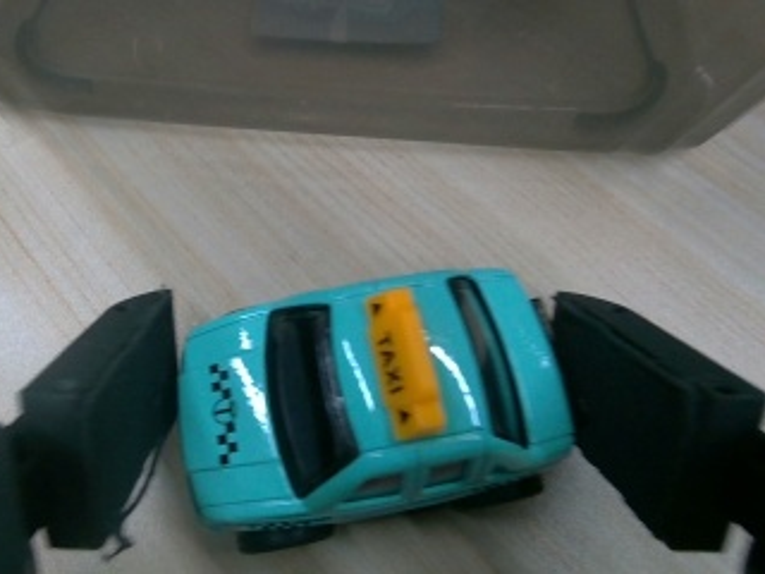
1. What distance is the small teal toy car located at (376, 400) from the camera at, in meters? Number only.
0.07
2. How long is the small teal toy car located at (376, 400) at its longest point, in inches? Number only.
2
